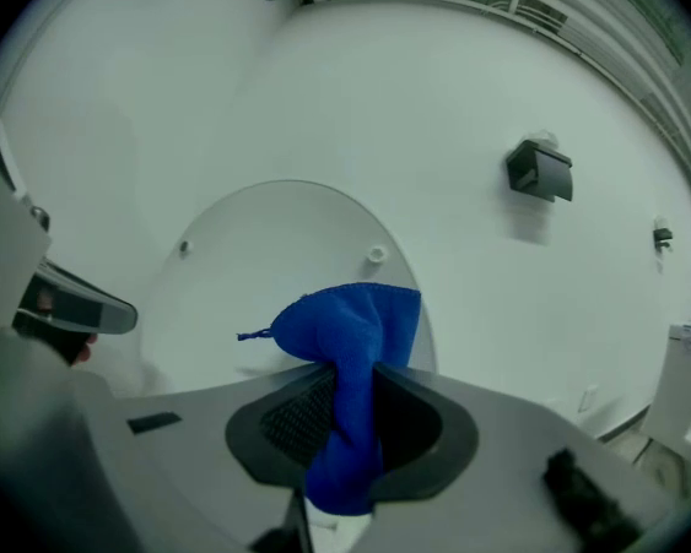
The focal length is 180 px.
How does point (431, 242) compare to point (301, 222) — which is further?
point (431, 242)

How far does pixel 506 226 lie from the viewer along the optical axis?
37.6 centimetres

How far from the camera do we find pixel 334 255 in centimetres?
18.3

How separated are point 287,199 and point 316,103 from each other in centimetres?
56.3

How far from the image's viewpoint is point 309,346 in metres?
0.118

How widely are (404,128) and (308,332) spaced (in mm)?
587

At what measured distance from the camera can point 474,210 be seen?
1.294ft

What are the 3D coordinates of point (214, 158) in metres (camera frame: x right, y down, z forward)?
(-0.503, -0.444, 0.553)

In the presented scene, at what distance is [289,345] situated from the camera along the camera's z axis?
0.402ft

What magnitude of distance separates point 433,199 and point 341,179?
244mm

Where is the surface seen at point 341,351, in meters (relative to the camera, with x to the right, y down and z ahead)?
(-0.002, 0.044, 0.104)

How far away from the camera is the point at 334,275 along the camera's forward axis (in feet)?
0.594

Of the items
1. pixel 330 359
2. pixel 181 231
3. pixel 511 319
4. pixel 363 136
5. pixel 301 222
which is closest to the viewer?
pixel 330 359

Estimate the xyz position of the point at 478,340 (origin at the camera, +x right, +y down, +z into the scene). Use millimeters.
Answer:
(327, 160, 387)

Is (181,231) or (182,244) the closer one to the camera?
(182,244)

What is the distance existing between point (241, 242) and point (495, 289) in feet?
1.740

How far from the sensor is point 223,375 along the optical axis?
19.9 cm

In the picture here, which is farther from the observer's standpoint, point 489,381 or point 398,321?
point 489,381

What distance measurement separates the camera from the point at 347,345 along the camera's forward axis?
10.5 centimetres

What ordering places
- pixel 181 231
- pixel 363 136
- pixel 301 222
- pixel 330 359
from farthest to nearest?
pixel 181 231 → pixel 363 136 → pixel 301 222 → pixel 330 359

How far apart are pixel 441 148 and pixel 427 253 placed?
30.1 cm

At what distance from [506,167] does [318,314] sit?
2.061 feet

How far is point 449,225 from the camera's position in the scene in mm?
407
